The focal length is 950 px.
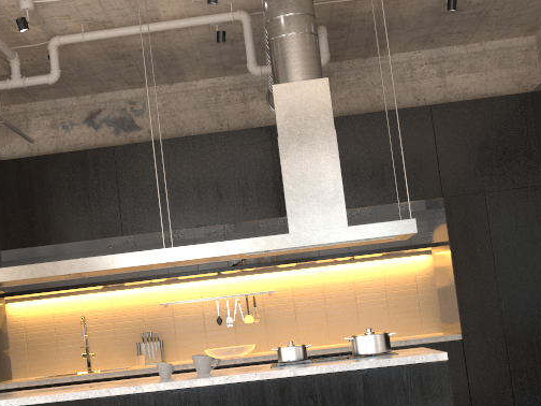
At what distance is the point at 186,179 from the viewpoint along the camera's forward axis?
871cm

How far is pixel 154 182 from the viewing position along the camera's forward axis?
8.71 metres

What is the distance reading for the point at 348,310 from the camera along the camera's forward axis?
31.4 ft

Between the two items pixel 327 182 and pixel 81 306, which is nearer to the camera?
pixel 327 182

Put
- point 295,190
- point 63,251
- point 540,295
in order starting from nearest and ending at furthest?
1. point 295,190
2. point 540,295
3. point 63,251

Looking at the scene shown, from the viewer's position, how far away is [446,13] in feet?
28.6

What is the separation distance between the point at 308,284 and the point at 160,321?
1.54 metres

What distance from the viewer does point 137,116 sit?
32.3 feet

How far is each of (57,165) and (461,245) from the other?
3.74m

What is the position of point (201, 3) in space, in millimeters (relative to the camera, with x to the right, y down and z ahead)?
(-551, -1573, 7577)

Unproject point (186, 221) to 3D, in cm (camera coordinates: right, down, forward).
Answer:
(-77, 17, 867)

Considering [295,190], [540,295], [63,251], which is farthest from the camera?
[63,251]

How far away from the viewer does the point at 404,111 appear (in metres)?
8.76

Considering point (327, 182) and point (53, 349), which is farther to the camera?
point (53, 349)

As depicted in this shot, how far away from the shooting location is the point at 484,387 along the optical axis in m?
8.45

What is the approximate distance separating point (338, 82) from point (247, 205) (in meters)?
1.94

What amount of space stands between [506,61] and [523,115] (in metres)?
1.29

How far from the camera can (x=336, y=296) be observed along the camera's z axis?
377 inches

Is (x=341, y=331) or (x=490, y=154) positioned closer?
(x=490, y=154)

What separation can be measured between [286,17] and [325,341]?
411 cm

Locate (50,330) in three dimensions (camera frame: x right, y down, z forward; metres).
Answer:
(-2.25, 1.30, 9.57)

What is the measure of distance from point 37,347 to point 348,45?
4334mm

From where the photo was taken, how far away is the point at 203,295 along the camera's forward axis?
959 cm
